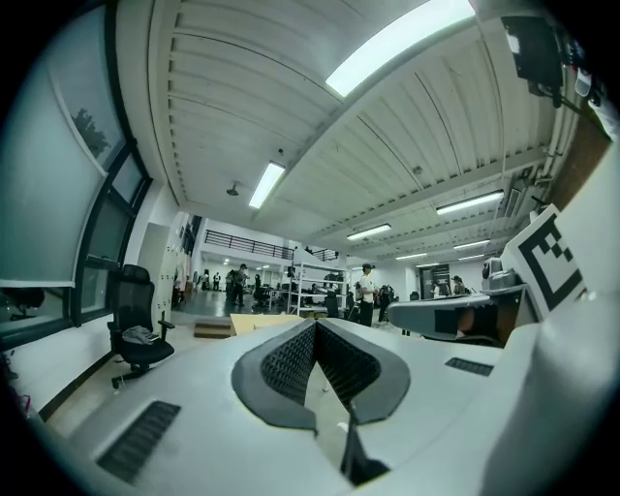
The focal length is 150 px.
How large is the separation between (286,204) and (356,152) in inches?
69.47

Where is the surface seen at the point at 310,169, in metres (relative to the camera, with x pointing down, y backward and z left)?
(-1.138, -1.972, 0.025)

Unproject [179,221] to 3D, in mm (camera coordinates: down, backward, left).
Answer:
(-661, -2935, 3357)

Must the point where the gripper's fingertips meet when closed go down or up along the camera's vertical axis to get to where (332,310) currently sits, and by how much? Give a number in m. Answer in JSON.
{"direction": "down", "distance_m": 1.490}

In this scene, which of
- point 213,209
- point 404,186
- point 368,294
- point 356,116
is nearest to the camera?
point 356,116

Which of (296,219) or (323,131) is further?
(296,219)

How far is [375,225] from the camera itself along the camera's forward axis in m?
3.561

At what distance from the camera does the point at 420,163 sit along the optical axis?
1.563 m

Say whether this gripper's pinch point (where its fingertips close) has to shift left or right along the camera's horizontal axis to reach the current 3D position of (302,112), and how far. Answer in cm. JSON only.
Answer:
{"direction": "left", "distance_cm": 10.4}

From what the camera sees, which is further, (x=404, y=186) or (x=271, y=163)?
(x=404, y=186)

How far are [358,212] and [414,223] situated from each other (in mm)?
1534

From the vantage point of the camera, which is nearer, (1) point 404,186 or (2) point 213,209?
(1) point 404,186

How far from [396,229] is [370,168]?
2393 mm

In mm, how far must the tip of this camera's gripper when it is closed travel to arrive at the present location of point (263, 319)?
1917

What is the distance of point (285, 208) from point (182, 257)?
2.776m

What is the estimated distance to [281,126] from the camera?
4.350 feet

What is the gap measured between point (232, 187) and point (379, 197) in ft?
8.899

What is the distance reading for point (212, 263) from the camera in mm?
5627

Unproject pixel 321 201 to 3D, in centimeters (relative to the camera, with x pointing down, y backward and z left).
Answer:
(-88.6, -277.2, -17.3)

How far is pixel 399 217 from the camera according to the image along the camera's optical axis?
9.913 ft

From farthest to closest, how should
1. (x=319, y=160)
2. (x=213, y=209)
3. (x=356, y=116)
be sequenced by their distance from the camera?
(x=213, y=209)
(x=319, y=160)
(x=356, y=116)

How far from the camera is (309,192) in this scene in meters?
2.502

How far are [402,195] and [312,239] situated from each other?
2.847 m

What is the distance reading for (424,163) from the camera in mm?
1540

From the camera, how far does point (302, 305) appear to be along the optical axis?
12.140 feet

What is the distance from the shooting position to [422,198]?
205.9 centimetres

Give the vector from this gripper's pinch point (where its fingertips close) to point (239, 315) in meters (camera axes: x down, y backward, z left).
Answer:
(0.828, -1.573, 0.945)
